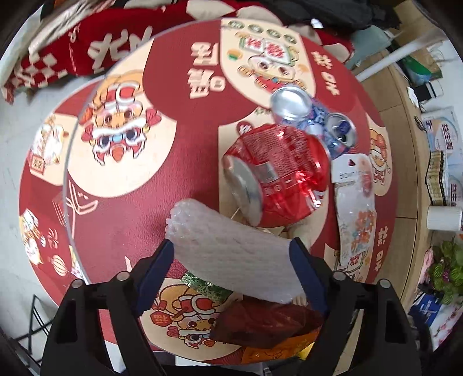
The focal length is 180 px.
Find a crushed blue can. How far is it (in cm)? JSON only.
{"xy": [315, 119], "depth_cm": 19.8}
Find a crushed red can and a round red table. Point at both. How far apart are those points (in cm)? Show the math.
Crushed red can: pixel (278, 174), depth ≈ 15.7 cm
Round red table: pixel (180, 130), depth ≈ 17.1 cm
Difference in the image plane ≈ 10.6 cm
Depth difference = 17.1 − 15.7 = 1.4 cm
Total distance = √(difference in the image plane² + depth difference²) = √(10.6² + 1.4²) = 10.7 cm
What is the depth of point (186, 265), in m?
0.13
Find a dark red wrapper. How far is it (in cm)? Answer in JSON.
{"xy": [266, 324], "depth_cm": 15.2}
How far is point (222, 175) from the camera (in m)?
0.18
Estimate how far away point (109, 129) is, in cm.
15.1
